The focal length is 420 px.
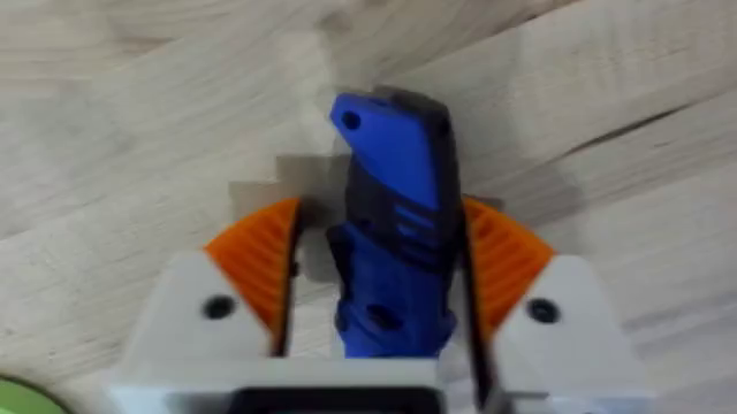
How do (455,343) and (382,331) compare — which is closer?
(382,331)

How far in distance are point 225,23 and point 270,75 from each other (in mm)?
26

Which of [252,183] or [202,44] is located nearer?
[202,44]

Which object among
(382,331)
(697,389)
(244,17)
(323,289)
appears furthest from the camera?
(697,389)

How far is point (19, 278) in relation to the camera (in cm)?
21.8

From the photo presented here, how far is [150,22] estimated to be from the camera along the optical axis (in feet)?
0.560

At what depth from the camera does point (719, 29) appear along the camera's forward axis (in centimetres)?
17.5

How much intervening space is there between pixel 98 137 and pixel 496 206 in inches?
7.36

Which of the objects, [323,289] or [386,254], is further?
[323,289]

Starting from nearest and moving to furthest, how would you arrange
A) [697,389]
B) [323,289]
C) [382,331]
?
[382,331] → [323,289] → [697,389]

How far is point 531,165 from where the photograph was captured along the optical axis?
0.197m

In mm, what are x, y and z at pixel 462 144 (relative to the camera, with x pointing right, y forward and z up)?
(41, 193, 26)

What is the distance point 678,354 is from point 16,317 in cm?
37.5

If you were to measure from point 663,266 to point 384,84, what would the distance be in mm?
176

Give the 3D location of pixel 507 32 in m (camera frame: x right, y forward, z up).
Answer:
(0.055, 0.174, 0.070)

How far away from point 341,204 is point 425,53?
7.9 cm

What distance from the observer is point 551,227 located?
0.211 m

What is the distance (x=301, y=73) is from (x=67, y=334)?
7.76 inches

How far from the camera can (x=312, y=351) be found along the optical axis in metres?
0.240

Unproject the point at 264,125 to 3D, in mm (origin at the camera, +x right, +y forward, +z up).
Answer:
(-49, 188, 34)

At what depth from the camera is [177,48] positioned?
17.5 cm

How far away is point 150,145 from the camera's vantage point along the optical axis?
19.1 cm

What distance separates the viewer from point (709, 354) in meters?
0.248
